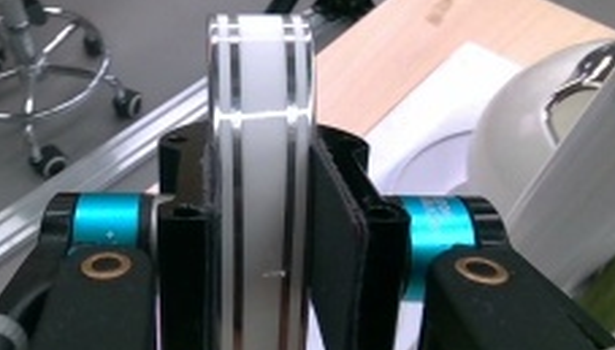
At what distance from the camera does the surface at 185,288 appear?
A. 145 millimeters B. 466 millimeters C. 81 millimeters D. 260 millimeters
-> C
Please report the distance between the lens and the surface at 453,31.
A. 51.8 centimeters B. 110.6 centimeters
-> A
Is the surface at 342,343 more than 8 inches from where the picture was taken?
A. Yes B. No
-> B
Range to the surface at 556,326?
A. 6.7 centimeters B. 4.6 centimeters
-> A
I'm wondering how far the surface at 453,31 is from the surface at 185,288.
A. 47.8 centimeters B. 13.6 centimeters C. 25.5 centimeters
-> A
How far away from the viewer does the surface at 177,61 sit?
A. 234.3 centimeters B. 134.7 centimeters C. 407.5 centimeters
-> B
